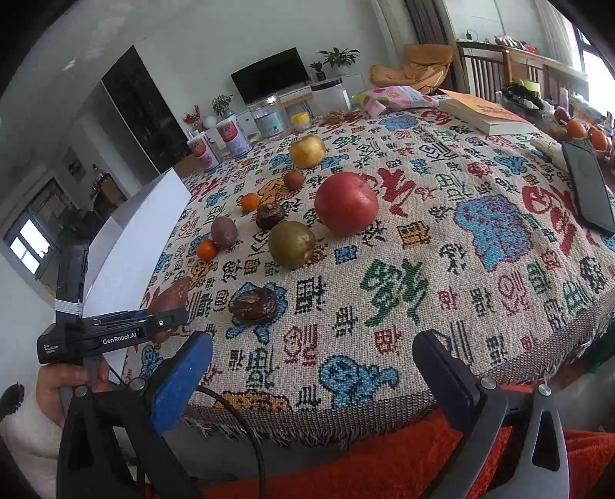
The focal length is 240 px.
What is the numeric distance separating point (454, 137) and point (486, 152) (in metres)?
0.08

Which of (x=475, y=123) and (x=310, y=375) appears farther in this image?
(x=475, y=123)

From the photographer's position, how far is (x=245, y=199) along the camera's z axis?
1.187 feet

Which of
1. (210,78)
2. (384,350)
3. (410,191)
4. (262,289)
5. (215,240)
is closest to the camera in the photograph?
(384,350)

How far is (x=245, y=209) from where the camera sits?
366 millimetres

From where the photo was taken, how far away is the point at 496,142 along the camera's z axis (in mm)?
279

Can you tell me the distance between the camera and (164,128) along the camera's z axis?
246.3 cm

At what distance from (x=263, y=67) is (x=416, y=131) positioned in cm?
282.3

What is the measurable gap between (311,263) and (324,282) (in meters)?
0.03

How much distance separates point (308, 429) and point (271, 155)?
0.55 metres

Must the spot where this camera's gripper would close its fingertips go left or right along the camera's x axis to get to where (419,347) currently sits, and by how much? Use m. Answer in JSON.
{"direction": "right", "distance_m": 0.050}

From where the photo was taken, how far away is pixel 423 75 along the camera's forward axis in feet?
3.91

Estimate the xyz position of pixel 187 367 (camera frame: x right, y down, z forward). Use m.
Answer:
(-0.051, 0.042, 0.081)

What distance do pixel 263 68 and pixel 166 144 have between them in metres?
1.75

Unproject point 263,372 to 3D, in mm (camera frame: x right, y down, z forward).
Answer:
(-42, 96, 190)

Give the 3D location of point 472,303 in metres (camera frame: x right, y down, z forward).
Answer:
(0.134, 0.033, 0.161)

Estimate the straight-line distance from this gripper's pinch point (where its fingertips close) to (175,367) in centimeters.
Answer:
7.7

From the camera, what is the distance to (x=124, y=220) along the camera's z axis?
1.817 ft

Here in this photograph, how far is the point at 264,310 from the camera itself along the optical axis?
210 millimetres

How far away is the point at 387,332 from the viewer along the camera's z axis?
0.18 m

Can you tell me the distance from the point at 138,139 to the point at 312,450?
4.01 m

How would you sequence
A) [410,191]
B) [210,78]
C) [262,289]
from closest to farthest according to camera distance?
1. [262,289]
2. [410,191]
3. [210,78]

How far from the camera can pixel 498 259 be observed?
0.566ft

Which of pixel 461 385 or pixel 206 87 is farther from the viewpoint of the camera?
pixel 206 87

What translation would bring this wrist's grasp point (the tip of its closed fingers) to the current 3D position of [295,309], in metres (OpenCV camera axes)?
(-0.016, 0.007, 0.093)

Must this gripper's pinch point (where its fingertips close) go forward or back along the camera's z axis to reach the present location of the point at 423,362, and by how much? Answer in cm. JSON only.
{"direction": "back", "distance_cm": 3.5}

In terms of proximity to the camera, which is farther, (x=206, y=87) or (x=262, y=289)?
(x=206, y=87)
